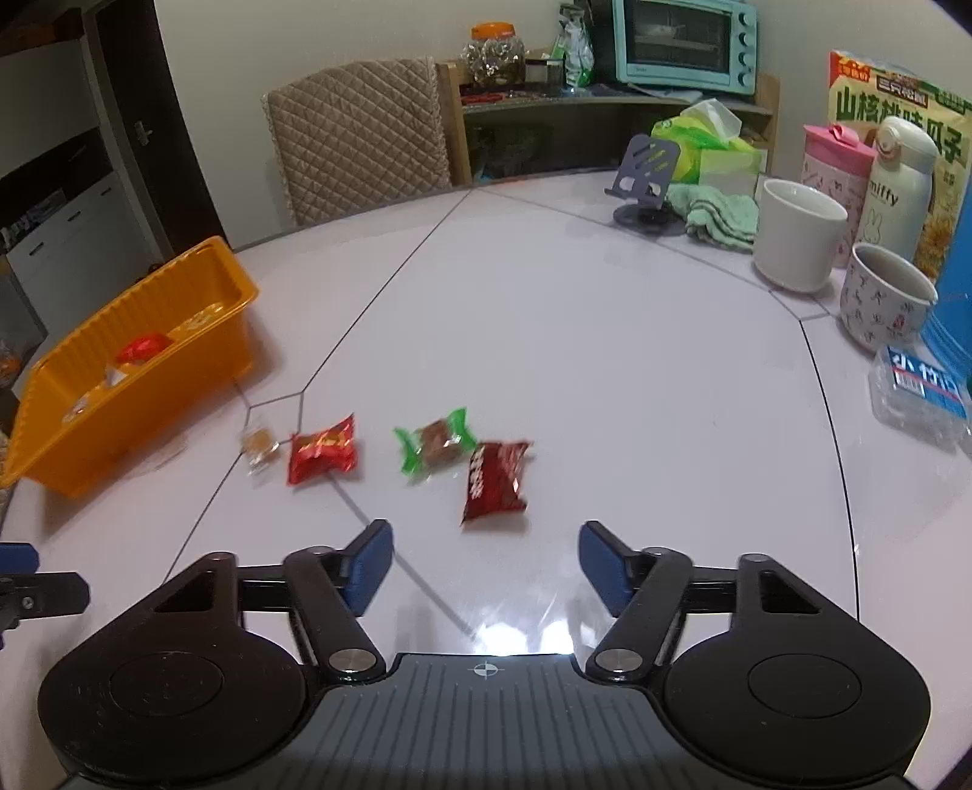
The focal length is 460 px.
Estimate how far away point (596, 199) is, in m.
0.492
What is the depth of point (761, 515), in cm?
20.7
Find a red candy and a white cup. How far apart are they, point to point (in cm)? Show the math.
Red candy: at (494, 465), depth ≈ 23.3 cm
White cup: at (801, 223), depth ≈ 28.1 cm
Difference in the image plane ≈ 31.5 cm
Depth difference = 28.1 − 23.3 = 4.8 cm
Distance = √(difference in the image plane² + depth difference²) = √(31.5² + 4.8²) = 31.9 cm
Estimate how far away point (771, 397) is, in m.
0.260
